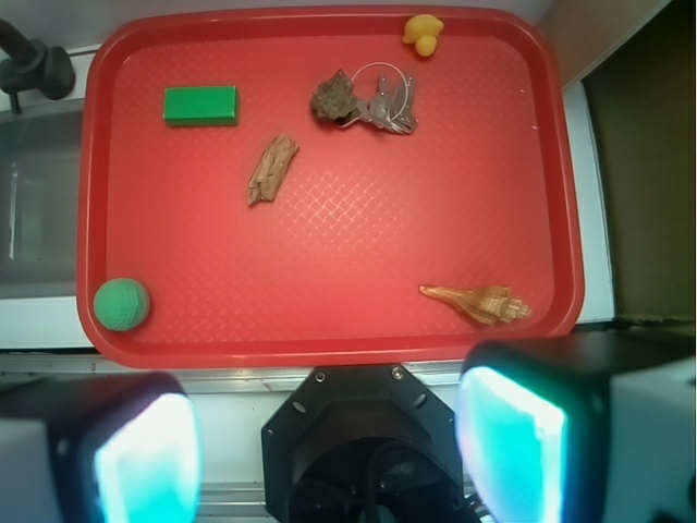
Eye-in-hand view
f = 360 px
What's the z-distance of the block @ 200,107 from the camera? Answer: 0.308 m from the camera.
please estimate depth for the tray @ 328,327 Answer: Roughly 0.304 m from the viewpoint.
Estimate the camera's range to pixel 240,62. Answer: Its depth is about 0.323 m.
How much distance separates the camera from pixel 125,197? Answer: About 0.310 m.
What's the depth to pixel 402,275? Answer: That's 0.310 m.
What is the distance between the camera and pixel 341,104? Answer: Approximately 0.308 m.
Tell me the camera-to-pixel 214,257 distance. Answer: Estimated at 0.307 m.
